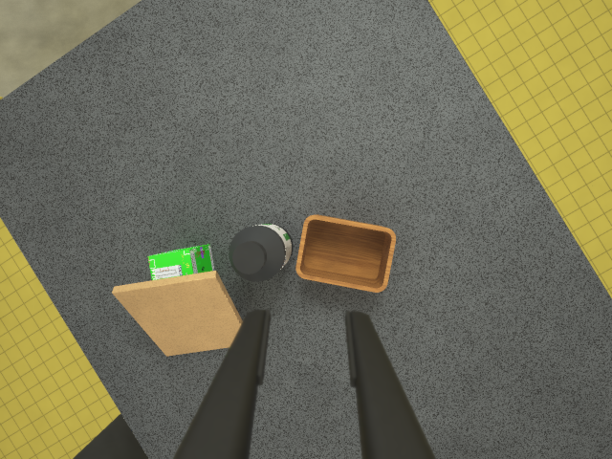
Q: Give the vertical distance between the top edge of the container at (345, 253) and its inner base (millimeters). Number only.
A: 52
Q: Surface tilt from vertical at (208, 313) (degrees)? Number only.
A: 48
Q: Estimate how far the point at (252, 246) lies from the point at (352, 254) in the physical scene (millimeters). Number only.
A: 151
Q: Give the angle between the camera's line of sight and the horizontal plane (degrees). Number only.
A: 85
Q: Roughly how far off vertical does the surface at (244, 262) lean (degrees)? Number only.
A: 90
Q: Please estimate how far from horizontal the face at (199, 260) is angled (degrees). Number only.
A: 90
